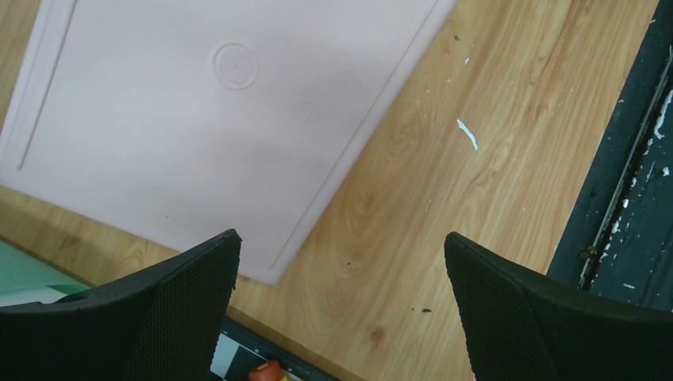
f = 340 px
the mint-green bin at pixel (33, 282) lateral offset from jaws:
left 271 mm
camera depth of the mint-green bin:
297 mm
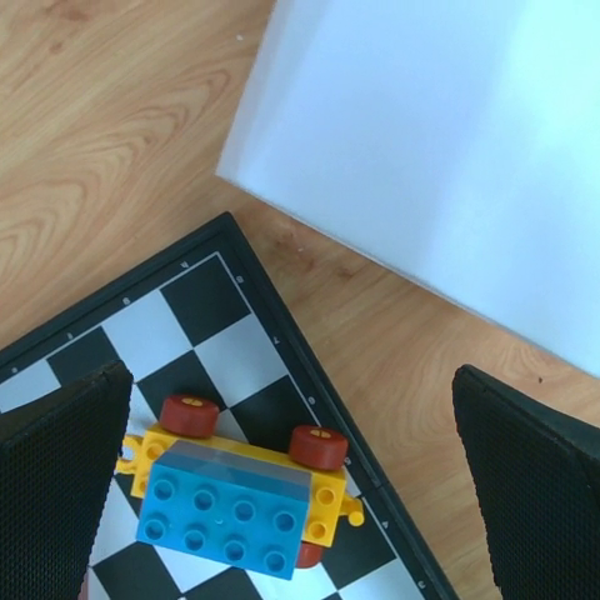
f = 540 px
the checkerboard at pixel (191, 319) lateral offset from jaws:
left 52 mm
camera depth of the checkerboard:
275 mm
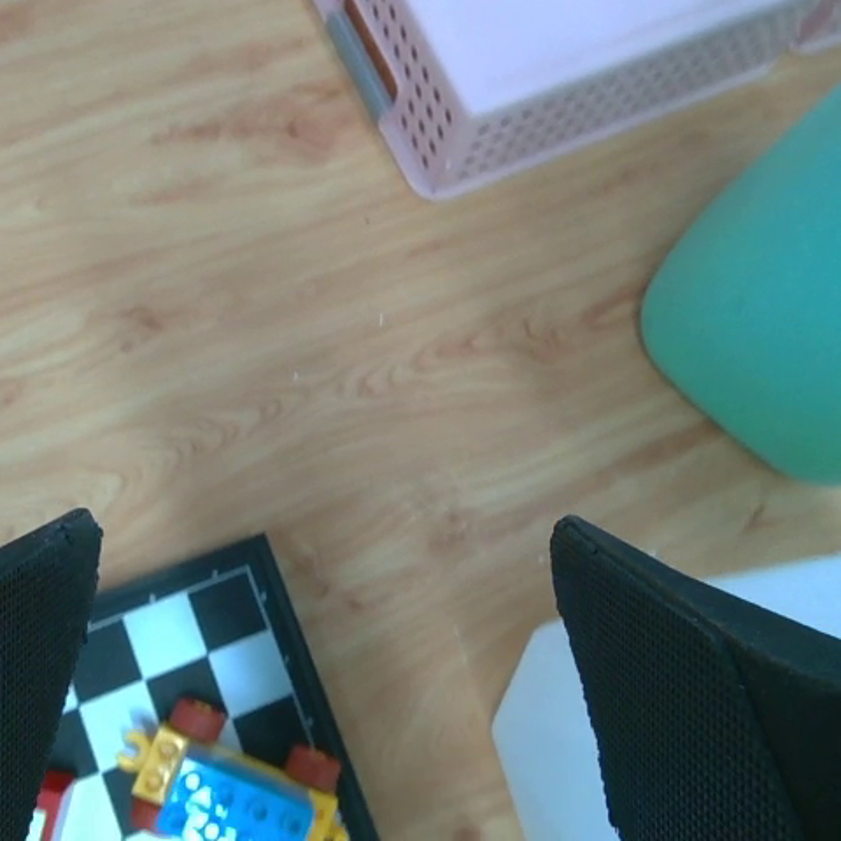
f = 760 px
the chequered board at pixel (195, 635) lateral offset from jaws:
left 71 mm
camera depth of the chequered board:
406 mm
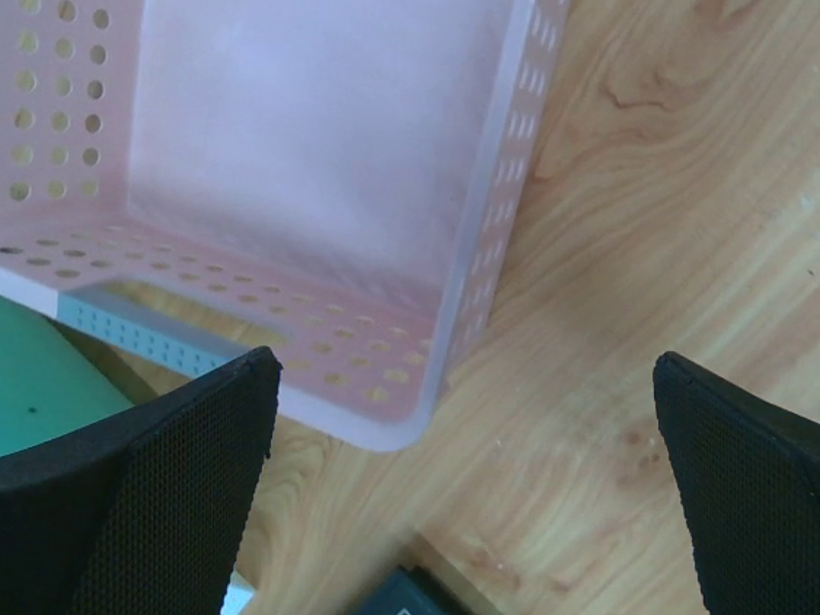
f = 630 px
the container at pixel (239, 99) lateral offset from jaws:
left 103 mm
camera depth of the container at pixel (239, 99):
278 mm
